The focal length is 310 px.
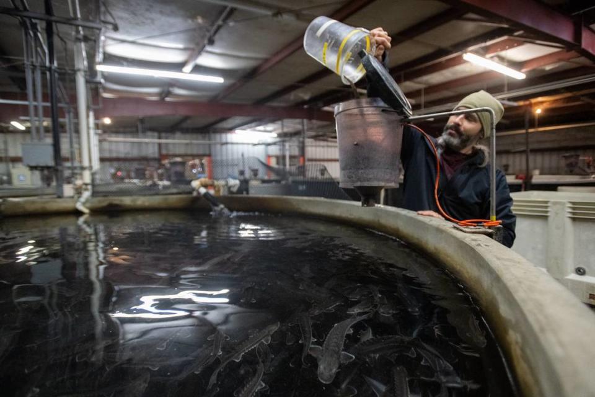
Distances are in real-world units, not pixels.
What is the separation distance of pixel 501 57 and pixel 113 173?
12.1 m

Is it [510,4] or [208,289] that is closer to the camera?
[208,289]

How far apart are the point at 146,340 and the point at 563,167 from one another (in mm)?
13115

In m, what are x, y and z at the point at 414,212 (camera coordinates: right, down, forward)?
(0.84, 0.10, 2.19)

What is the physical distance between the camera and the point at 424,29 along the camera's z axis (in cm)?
548

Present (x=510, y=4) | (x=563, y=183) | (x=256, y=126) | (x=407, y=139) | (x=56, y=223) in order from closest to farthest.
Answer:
(x=407, y=139) < (x=56, y=223) < (x=510, y=4) < (x=563, y=183) < (x=256, y=126)

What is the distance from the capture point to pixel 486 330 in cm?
105

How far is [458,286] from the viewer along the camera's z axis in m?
1.44

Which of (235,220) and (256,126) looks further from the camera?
(256,126)

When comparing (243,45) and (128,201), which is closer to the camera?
(128,201)

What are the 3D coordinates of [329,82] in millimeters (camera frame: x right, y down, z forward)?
(946, -3425, 9062)

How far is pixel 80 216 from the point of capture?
14.5 feet

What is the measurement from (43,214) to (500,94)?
8.92m

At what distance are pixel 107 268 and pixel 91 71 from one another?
6.29m

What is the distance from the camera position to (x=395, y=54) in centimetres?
686

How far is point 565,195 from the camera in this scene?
2.49m

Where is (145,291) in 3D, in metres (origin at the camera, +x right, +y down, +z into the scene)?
(-0.72, 0.44, 1.45)

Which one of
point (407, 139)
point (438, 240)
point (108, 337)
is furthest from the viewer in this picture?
point (407, 139)

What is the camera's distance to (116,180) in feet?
33.3

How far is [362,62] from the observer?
4.76 feet

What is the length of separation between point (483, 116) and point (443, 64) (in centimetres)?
648

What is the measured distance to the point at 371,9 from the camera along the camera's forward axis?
4957 mm

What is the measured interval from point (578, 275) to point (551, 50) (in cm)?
648
